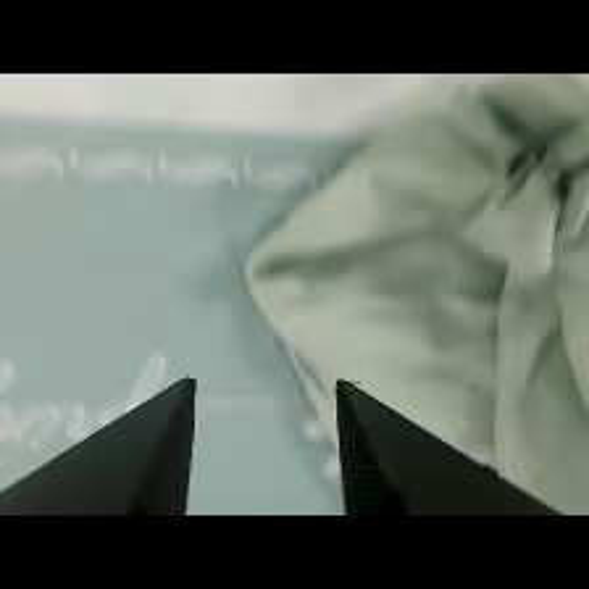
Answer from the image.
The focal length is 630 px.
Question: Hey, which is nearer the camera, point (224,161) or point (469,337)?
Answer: Point (224,161)

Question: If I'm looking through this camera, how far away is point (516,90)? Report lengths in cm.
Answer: About 28.1 centimetres

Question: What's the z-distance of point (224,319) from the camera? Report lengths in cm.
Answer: About 28.2 centimetres

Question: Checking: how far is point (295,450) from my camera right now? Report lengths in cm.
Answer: About 30.7 centimetres

